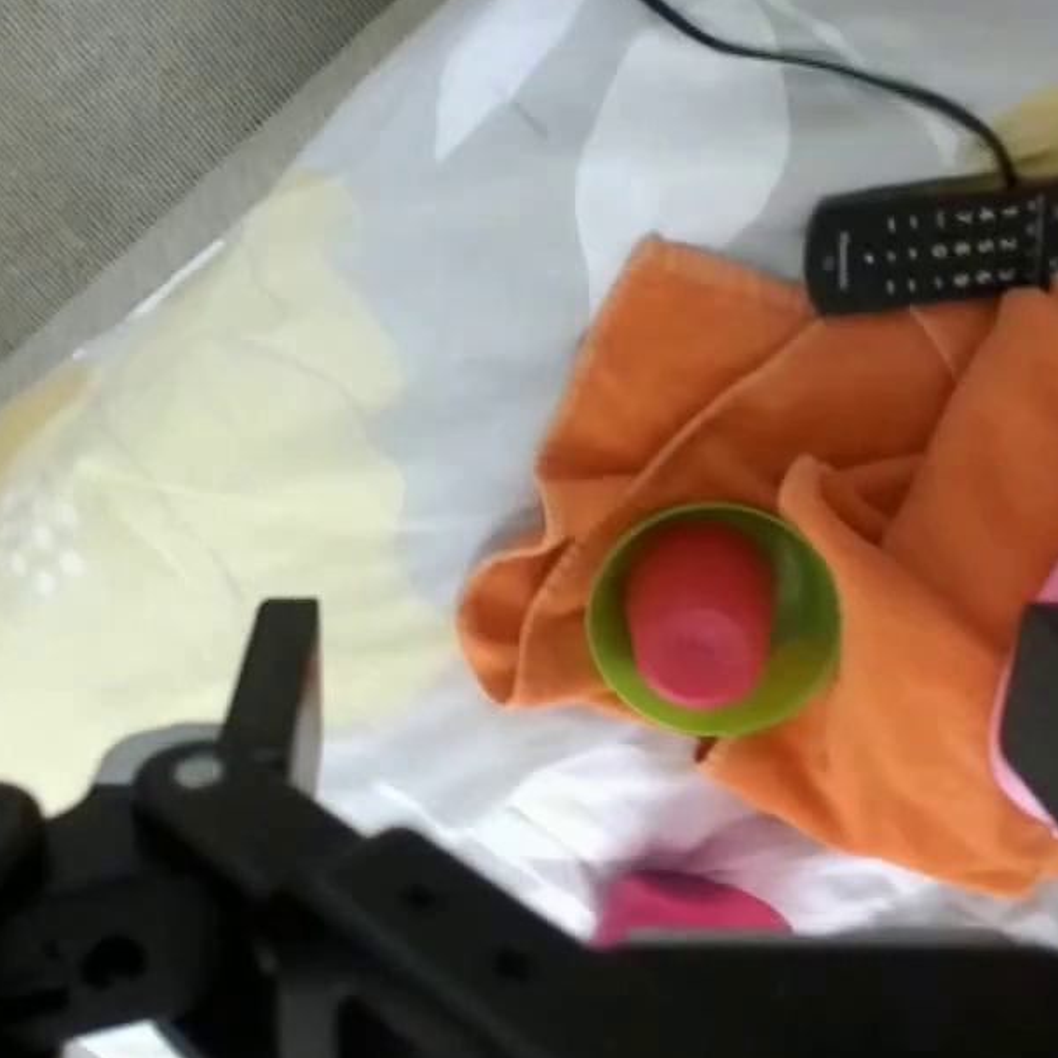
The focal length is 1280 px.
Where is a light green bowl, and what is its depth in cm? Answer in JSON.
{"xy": [807, 623], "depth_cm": 62.7}
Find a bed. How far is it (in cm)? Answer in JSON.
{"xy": [234, 490], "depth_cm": 64.8}
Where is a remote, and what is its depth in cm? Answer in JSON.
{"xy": [1036, 236], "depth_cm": 58.9}
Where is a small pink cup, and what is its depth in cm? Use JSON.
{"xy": [699, 610], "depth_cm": 57.6}
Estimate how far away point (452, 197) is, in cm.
61.0
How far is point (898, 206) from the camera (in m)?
0.59
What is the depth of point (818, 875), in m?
0.73
